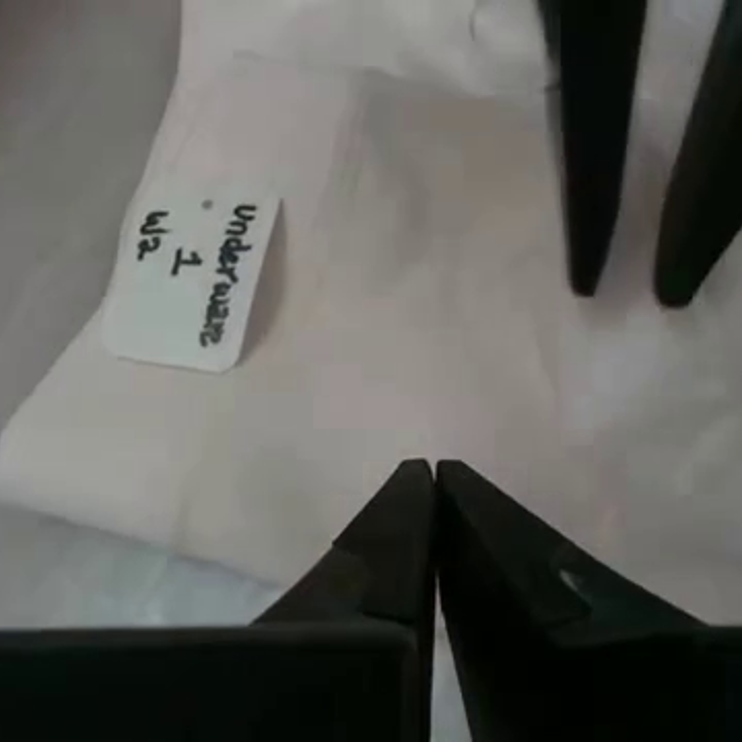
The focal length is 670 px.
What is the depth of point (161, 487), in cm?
12.9
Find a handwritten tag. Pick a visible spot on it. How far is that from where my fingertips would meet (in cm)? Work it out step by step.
Where the fingertips would meet: pixel (430, 494), depth ≈ 11.0 cm
Handwritten tag: pixel (194, 238), depth ≈ 15.5 cm
Forward = object depth − fingertip depth = 15.5 − 11.0 = 4.5 cm
Right of the fingertips ≈ -5.0 cm
Down from the fingertips ≈ -5.1 cm
Straight-line distance = √(forward² + right² + down²) = √(4.5² + (-5.0)² + (-5.1)²) = 8.4 cm
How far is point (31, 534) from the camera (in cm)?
15.9
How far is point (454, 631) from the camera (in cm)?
9.0
